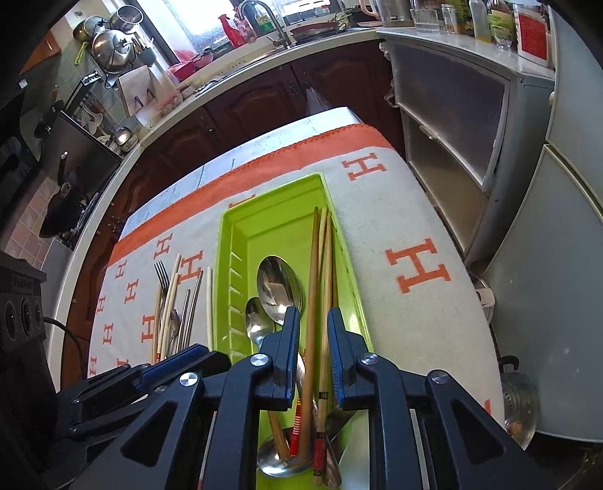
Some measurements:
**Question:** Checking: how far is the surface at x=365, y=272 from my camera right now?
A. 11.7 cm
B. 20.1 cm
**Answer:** B

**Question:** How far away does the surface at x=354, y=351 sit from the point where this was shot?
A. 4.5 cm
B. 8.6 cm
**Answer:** B

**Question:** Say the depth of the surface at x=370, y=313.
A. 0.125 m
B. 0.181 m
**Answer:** B

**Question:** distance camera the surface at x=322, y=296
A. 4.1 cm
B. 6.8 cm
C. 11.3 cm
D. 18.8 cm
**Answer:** D

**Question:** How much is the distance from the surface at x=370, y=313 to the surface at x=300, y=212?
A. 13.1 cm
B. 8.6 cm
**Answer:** A

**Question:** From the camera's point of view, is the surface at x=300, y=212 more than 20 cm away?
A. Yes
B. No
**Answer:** A

